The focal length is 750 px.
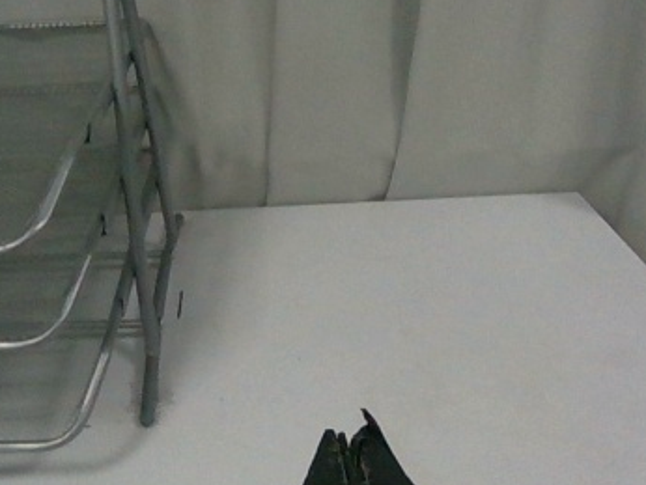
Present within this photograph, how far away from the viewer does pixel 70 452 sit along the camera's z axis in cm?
43.8

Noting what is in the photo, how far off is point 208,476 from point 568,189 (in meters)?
0.480

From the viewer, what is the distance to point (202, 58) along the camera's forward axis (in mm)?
628

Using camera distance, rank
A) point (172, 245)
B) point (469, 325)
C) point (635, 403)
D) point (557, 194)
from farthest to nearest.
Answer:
1. point (557, 194)
2. point (172, 245)
3. point (469, 325)
4. point (635, 403)

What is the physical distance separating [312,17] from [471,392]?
32.7 cm

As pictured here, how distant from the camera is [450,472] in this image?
437mm

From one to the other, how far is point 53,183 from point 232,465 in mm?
196

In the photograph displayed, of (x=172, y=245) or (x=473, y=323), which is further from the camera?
(x=172, y=245)

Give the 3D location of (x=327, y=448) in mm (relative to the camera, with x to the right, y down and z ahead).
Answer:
(0, 26, 92)

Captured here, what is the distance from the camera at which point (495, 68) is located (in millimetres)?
664

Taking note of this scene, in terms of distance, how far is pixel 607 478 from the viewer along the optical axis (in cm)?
43.6

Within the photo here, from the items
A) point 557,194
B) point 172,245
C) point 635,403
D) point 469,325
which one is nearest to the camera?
point 635,403

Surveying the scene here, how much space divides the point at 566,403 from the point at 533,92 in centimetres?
30.5

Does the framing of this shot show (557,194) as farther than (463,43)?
Yes

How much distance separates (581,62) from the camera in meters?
0.671

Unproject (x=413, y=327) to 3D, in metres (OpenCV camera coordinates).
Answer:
(0.066, 0.064, 0.558)

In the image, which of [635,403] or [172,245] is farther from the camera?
[172,245]

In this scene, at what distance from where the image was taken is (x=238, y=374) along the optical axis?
19.96 inches

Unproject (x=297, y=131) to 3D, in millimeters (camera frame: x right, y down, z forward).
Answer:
(-24, -99, 676)

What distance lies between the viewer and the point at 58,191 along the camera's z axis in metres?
0.354

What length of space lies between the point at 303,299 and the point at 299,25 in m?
0.227

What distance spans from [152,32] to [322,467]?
576mm

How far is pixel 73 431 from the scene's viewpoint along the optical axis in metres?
0.392
